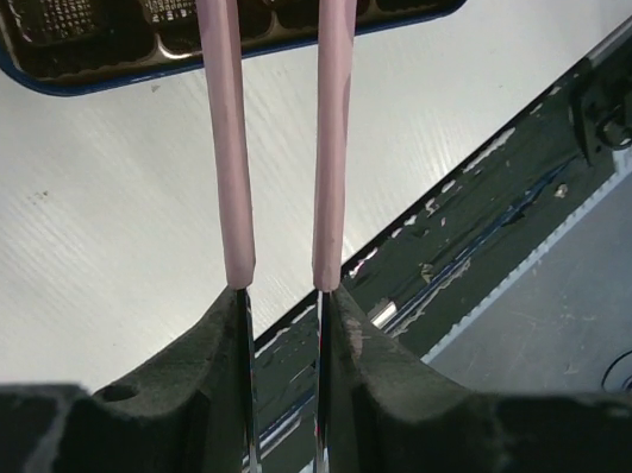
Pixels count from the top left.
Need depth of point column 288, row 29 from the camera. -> 18.2 centimetres or so.
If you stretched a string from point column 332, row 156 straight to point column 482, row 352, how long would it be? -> About 37.1 centimetres, straight-line.
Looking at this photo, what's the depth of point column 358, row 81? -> Looks like 26.7 centimetres.
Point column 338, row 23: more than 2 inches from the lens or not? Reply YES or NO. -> YES.
